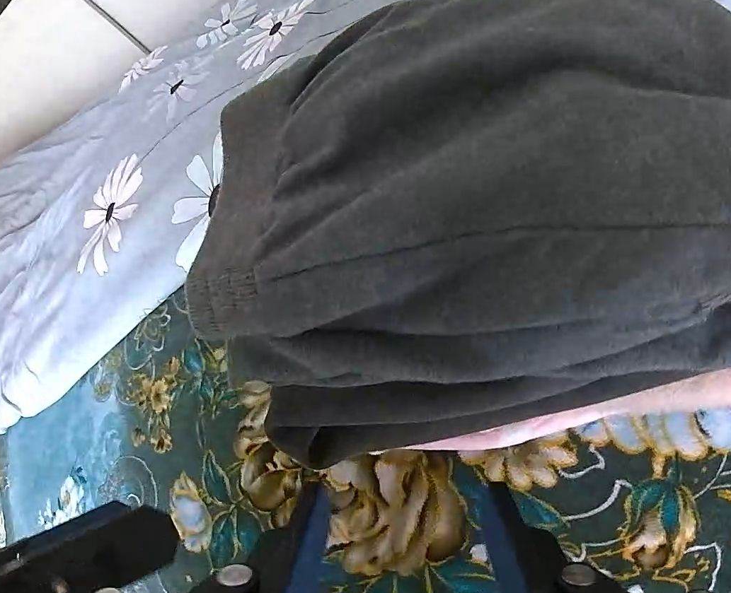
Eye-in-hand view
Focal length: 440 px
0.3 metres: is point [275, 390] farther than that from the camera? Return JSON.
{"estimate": false}
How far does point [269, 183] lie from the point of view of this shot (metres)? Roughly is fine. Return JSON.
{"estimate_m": 0.17}
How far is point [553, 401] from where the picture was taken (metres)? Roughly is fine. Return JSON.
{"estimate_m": 0.17}
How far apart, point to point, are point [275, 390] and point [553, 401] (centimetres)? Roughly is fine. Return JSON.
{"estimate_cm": 13}
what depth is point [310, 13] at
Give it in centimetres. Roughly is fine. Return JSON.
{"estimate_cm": 58}
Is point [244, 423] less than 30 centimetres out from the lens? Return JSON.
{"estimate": false}
